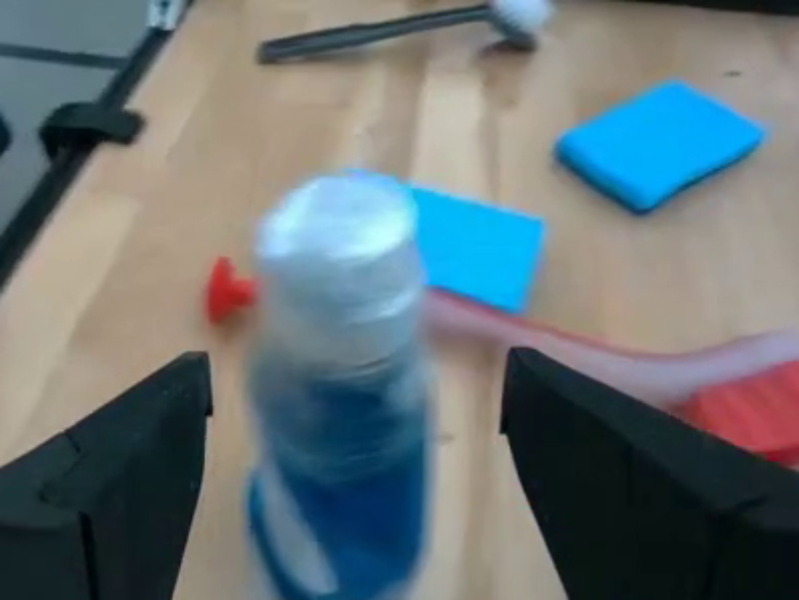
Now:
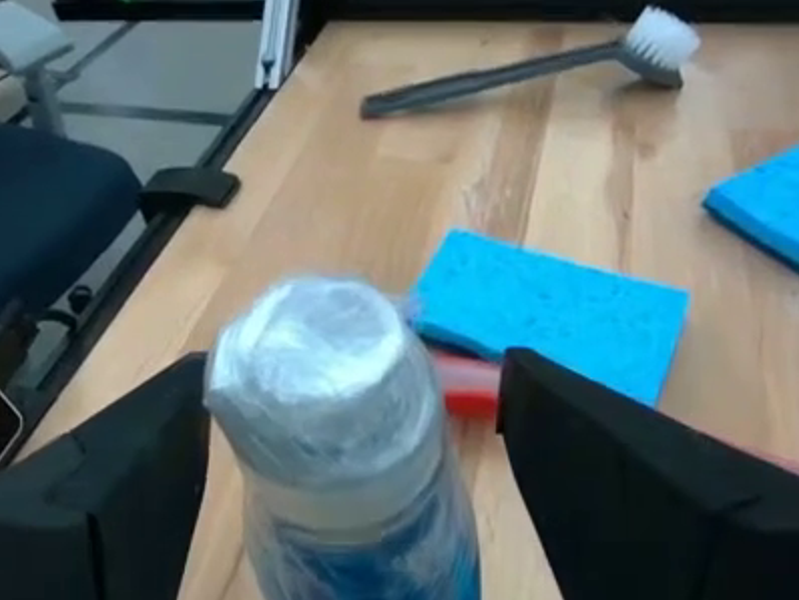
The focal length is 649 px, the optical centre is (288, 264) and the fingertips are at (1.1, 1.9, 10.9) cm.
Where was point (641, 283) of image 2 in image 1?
[507, 214]
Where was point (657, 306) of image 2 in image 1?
[520, 232]
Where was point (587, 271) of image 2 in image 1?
[464, 204]
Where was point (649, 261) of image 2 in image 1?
[513, 197]
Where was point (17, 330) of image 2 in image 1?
out of view
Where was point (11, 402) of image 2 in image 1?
out of view
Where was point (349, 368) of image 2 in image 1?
[379, 234]
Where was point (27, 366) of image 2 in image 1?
out of view
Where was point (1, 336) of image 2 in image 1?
out of view
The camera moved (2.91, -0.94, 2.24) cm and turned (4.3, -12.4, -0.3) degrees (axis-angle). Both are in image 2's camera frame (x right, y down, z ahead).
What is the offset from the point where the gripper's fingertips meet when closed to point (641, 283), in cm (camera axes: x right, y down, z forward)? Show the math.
Same point in image 1: (507, 214)
Lens distortion: small
Without the rotation = (507, 214) rotated by (-4.3, 12.4, 0.3) degrees = (678, 262)
Shift in x = 678 − 641 = 37 px
Pixels from centre = 678 − 288 = 390 px
Depth = (focal length × move right − pixels from centre × move ahead) / shift = (649 × 2.91 − 390 × 2.24) / 37 = (1888.59 − 873.6) / 37 = 1014.99 / 37 = 27.4 cm
Right of the camera ≈ 15.1 cm
Down from the camera ≈ 0.8 cm
From the fingertips = (right, down, depth) − fingertips = (15.1, 0.8, 27.4) − (1.1, 1.9, 10.9) = (14.0, -1.1, 16.5) cm
If I closed now, would that point be between the fingertips? no
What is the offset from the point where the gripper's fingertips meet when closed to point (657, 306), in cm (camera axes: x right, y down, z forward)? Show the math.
Same point in image 1: (520, 232)
Lens distortion: small
Without the rotation = (520, 232) rotated by (-4.3, 12.4, 0.3) degrees = (694, 282)
Shift in x = 694 − 657 = 37 px
Pixels from centre = 694 − 288 = 406 px
Depth = (focal length × move right − pixels from centre × move ahead) / shift = (649 × 2.91 − 406 × 2.24) / 37 = (1888.59 − 909.44) / 37 = 979.15 / 37 = 26.5 cm
Right of the camera = (x − centre x) × depth / focal length = (657 − 288) × 26.5 / 649 = 15.1 cm
Down from the camera = (y − centre y) × depth / focal length = (306 − 264) × 26.5 / 649 = 1.7 cm
From the fingertips = (right, down, depth) − fingertips = (15.1, 1.7, 26.5) − (1.1, 1.9, 10.9) = (14.0, -0.2, 15.6) cm
If I closed now, would that point be between the fingertips? no
